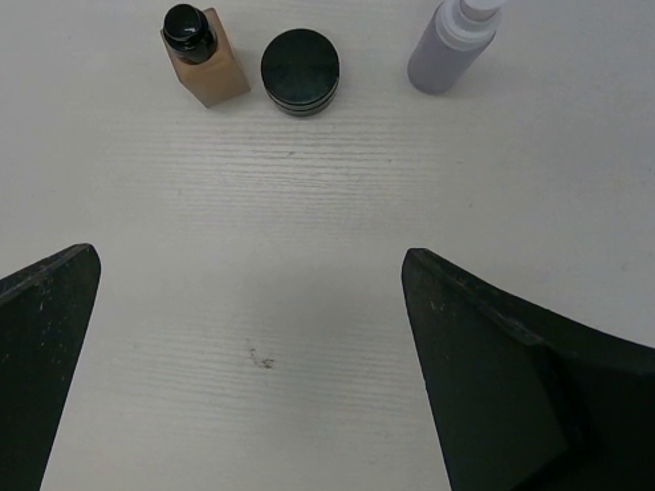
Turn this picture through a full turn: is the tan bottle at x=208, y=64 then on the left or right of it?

left

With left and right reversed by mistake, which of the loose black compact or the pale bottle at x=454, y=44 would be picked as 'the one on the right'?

the loose black compact

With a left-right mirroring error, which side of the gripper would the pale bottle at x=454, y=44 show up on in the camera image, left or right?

left

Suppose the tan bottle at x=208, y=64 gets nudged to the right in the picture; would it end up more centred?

yes

